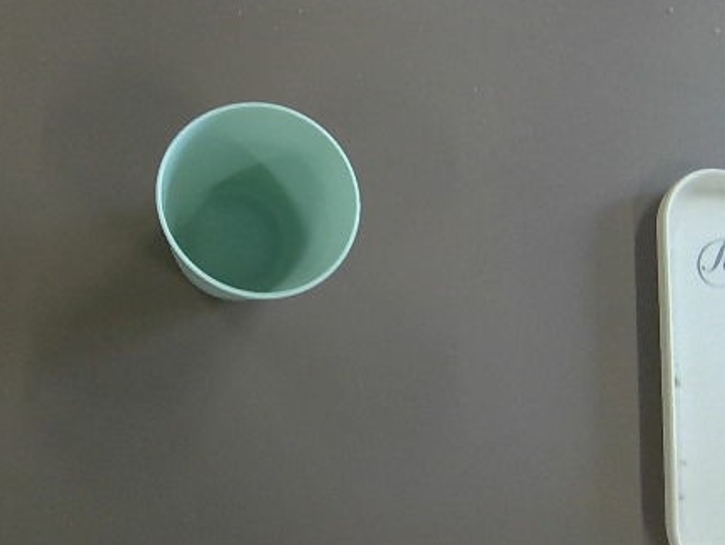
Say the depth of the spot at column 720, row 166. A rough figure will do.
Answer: 0.45 m
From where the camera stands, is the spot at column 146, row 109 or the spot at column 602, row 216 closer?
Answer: the spot at column 146, row 109
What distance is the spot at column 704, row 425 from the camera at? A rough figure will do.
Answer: 0.42 m
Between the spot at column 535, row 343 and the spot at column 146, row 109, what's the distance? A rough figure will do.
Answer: 0.22 m
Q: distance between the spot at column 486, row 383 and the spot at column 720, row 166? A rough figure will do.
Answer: 0.19 m
